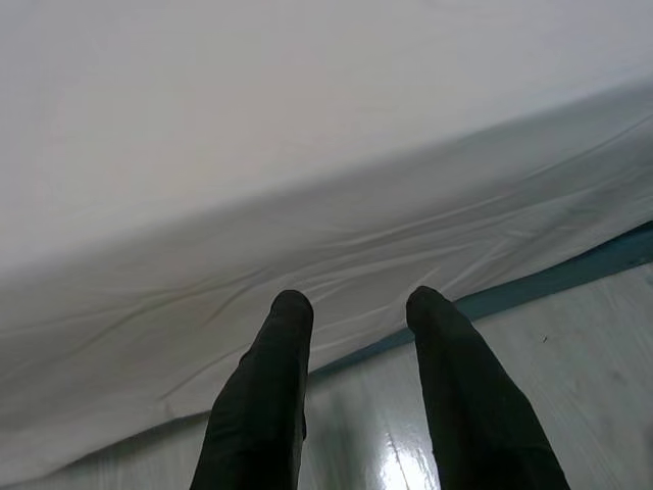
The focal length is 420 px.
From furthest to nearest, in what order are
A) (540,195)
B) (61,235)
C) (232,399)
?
(540,195) > (61,235) > (232,399)

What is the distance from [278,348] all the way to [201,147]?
0.187 metres

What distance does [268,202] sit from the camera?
0.229 m

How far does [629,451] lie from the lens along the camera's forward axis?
519 millimetres

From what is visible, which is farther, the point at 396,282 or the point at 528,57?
the point at 396,282

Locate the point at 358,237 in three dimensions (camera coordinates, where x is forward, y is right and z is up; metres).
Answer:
(0.264, 0.020, 0.005)

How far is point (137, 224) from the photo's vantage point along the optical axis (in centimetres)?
22.2

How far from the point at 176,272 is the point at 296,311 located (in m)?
0.171

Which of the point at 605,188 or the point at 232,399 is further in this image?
the point at 605,188

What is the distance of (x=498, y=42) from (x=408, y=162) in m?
0.096

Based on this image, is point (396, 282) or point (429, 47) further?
point (396, 282)

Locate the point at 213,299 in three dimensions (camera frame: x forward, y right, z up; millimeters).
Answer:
(278, -76, -36)

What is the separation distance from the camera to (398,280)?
12.83 inches

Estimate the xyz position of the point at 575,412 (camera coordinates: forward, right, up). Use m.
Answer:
(0.547, 0.328, -0.221)

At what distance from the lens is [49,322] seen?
0.808 feet

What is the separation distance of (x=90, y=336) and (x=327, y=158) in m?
0.192

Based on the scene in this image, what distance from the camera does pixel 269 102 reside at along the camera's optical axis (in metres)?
0.248

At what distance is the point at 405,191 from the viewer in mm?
242

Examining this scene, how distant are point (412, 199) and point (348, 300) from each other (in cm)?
11.3

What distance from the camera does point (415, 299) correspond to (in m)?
0.100

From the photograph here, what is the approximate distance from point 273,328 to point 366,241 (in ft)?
0.623

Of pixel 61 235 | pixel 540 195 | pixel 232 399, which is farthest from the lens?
pixel 540 195

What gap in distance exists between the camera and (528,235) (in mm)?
324
